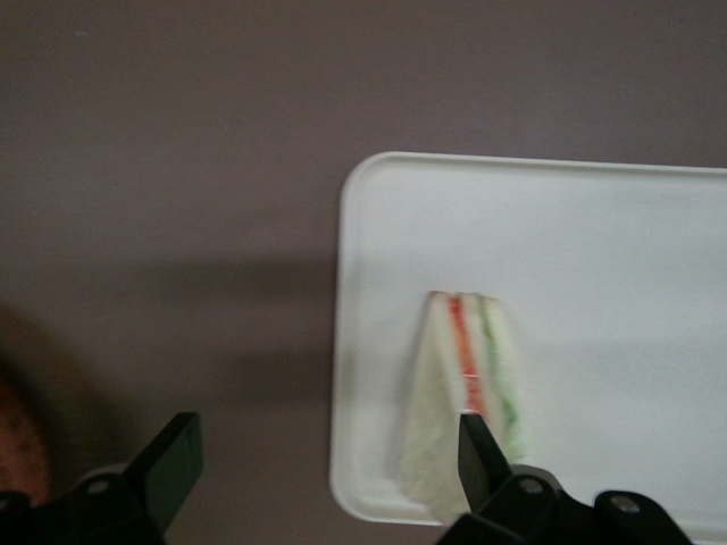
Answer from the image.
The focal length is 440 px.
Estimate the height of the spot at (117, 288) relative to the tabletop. around 0.0 centimetres
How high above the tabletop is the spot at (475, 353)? around 3.3 centimetres
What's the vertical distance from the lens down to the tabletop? around 30.8 centimetres
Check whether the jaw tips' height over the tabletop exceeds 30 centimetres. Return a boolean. false
